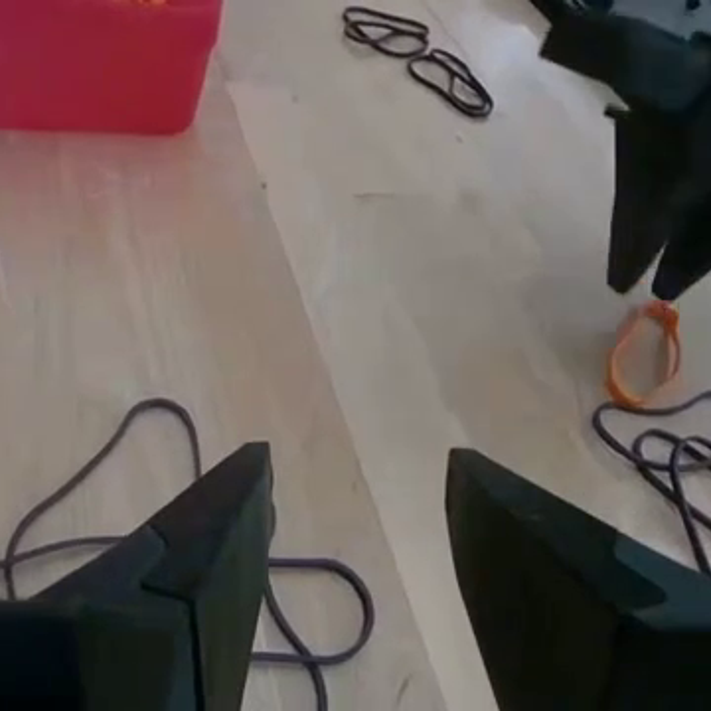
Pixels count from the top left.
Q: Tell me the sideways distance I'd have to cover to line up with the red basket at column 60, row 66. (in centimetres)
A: Probably 11.9 centimetres left.
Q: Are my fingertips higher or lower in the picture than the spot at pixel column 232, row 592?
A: The fingertips are higher in the picture.
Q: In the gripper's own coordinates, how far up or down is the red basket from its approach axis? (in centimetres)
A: Shift 7.7 centimetres up to line up.
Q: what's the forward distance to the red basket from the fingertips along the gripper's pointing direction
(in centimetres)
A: Still 21.0 centimetres.
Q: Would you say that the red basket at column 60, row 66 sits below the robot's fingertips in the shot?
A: No.
